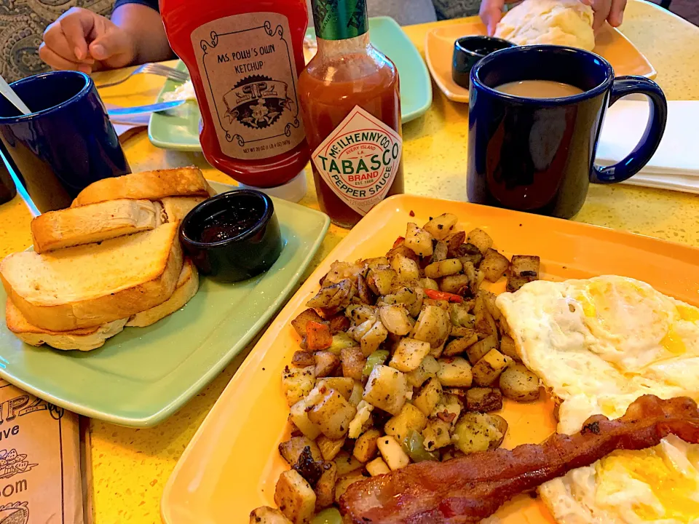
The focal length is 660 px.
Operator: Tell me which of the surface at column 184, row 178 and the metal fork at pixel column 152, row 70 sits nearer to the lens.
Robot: The surface at column 184, row 178, I think.
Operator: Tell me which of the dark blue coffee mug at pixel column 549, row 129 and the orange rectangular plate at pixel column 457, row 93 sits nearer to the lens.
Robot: The dark blue coffee mug, I think.
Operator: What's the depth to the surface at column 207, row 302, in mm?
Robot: Depth: 392 mm.
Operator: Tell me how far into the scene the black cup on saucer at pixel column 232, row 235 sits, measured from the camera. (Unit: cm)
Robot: 39.8 cm, roughly.
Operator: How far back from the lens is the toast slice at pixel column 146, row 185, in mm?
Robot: It's about 419 mm away.
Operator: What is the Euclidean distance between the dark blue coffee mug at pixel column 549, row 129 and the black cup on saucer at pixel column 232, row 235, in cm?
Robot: 19.4 cm
